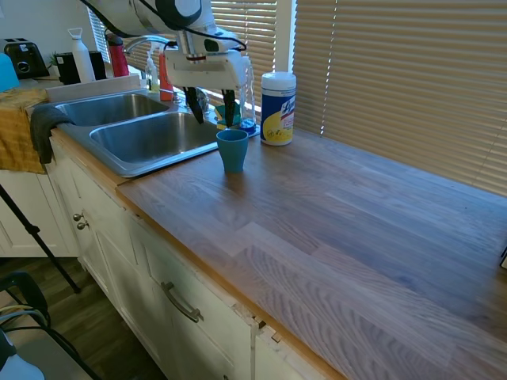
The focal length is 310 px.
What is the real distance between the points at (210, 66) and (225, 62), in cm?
4.5
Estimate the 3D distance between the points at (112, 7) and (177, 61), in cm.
17.6
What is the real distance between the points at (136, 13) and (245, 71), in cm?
22.5
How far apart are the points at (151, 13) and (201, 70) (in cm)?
17.3
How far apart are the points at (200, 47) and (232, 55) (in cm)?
6.6
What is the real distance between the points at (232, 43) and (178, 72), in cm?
16.0
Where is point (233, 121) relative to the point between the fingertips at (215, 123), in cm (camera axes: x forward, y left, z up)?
-2.1, -4.4, -0.1
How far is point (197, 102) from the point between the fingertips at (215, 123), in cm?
6.4
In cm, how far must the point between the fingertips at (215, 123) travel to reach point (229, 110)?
6.9
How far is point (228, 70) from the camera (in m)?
0.641
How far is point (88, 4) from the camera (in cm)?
53.1
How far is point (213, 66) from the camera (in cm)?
65.7
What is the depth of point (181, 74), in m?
0.710
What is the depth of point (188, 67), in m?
0.691
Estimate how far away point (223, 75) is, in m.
0.654
